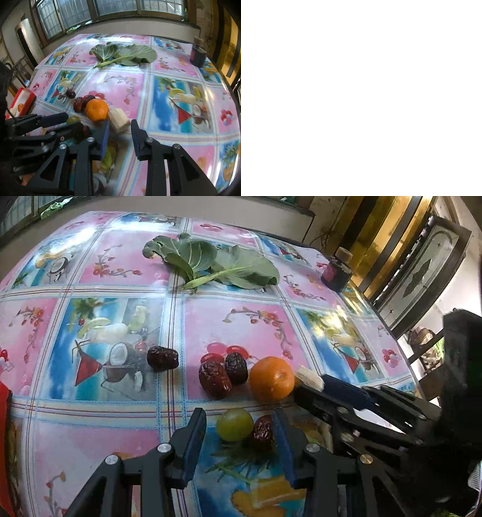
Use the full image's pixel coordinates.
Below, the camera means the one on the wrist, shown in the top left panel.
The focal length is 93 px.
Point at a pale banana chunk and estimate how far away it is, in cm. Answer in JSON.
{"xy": [119, 120], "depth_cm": 11.7}
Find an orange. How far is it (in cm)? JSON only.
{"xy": [97, 109], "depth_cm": 12.3}
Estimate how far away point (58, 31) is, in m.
1.130
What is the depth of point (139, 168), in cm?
9.4
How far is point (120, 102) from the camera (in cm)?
16.3
